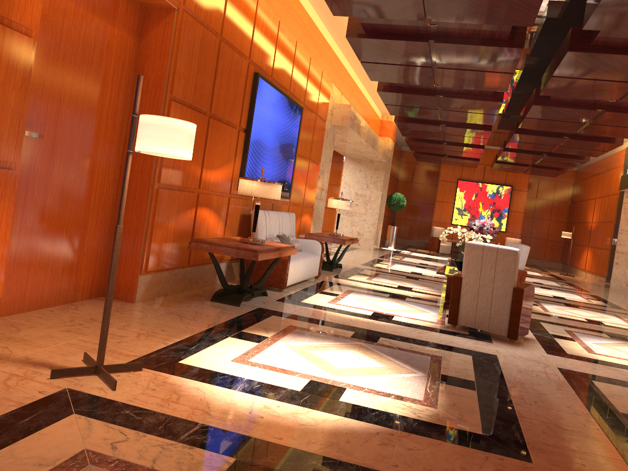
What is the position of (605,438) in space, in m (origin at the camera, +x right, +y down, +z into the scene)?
(1.69, 1.31, 3.15)

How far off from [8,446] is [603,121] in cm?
997

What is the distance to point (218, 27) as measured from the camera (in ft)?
18.1

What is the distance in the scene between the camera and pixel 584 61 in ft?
21.5

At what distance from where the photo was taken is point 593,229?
17.6 metres

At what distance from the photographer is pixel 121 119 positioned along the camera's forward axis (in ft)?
15.8

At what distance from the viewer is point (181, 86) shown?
4.99 meters

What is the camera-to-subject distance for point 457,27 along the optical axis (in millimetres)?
6310

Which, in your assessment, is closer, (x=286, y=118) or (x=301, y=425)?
(x=301, y=425)

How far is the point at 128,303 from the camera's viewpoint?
4.79m

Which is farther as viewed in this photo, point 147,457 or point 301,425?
point 301,425

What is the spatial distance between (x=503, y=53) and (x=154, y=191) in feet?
14.9

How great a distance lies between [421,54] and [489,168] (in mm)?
14162

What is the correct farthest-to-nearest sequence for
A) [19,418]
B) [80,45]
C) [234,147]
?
[234,147], [80,45], [19,418]

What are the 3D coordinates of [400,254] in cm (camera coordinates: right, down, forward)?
(259, 124, 1636)

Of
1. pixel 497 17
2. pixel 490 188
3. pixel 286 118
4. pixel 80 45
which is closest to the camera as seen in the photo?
pixel 80 45

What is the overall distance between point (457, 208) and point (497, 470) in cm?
1868

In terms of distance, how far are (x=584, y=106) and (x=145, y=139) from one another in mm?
8176

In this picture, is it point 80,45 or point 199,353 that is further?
point 80,45

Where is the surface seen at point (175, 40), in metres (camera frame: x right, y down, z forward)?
(-1.23, -1.53, 4.81)

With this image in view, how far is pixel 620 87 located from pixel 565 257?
602 inches

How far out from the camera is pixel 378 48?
23.6 ft

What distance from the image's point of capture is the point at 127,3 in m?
4.66
